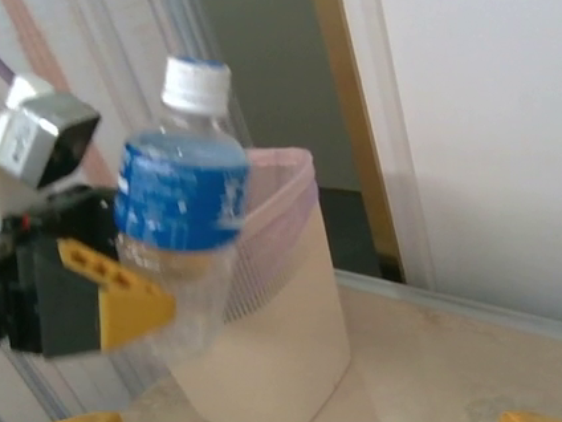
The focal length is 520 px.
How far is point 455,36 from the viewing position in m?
0.662

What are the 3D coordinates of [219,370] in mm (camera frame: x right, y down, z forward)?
(-69, 180, 582)

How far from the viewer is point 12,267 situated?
275 mm

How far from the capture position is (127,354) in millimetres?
866

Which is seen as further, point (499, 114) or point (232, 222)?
point (499, 114)

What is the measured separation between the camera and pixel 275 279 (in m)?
0.540

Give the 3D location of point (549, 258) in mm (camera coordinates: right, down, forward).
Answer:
(377, 66, 711)

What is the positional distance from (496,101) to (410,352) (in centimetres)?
35.1

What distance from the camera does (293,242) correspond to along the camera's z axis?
0.548m

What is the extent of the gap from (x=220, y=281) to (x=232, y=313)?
0.234 metres

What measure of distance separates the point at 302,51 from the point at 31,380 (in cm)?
201.6

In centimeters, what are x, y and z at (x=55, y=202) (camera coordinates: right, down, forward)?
(-13.1, -0.5, 31.1)

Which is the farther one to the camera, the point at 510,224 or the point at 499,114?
the point at 510,224

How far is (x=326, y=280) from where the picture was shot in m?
0.610

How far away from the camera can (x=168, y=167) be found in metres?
0.246

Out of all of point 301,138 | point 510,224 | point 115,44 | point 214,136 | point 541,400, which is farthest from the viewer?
point 301,138

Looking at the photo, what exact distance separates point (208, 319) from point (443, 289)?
676 mm

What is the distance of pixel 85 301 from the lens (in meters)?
0.253

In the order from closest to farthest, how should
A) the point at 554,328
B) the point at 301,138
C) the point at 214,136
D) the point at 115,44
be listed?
1. the point at 214,136
2. the point at 554,328
3. the point at 115,44
4. the point at 301,138

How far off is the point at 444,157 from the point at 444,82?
0.366 ft

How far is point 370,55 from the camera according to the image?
0.767 metres

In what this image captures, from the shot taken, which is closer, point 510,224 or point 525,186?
point 525,186

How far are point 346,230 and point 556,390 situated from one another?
5.837ft
